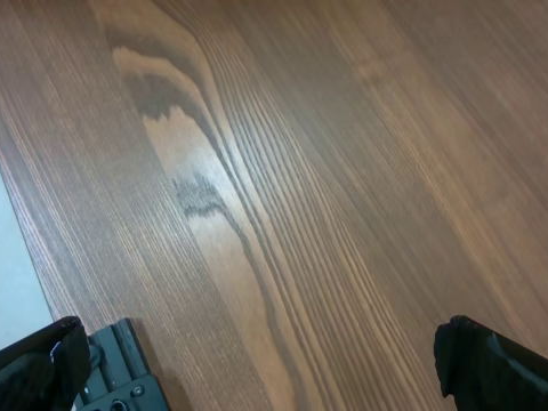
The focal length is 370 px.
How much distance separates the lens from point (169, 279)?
35.6cm

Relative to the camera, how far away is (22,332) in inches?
12.58

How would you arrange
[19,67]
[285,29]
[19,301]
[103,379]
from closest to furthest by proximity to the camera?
[103,379], [19,301], [19,67], [285,29]

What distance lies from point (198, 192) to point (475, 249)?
322 mm

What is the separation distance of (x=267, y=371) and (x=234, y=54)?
0.363 meters

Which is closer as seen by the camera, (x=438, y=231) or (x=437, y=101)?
(x=438, y=231)

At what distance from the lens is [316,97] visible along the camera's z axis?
0.459 m

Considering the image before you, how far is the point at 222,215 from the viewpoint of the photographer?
387mm

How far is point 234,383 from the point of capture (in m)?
0.337

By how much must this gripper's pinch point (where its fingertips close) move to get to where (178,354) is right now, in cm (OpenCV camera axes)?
(-8.5, 10.2, 24.1)

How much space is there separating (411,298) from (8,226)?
40.9 centimetres

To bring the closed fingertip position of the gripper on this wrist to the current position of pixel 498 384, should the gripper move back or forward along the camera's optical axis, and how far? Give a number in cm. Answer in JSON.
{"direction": "back", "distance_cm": 1.9}

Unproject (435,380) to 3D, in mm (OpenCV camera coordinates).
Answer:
(162, 176, 371)

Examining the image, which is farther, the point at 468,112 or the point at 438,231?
the point at 468,112

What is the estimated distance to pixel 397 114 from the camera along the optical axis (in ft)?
1.553

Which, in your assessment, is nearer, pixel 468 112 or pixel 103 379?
pixel 103 379

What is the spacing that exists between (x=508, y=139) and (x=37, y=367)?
22.31 inches

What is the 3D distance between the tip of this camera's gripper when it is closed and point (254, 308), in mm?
275

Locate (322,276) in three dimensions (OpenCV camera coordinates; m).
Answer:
(0.050, 0.074, 0.384)

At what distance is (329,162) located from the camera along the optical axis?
43.1 centimetres

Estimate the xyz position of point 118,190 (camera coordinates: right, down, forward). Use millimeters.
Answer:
(-159, -16, 376)

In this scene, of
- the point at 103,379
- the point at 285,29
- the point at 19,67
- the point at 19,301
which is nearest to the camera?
the point at 103,379

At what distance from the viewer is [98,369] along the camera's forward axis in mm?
298

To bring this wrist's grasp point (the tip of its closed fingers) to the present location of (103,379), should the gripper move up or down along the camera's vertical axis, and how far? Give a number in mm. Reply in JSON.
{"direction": "down", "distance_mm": 107}

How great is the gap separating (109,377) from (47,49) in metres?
0.359

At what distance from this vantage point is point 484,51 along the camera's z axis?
542mm

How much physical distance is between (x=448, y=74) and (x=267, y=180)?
310mm
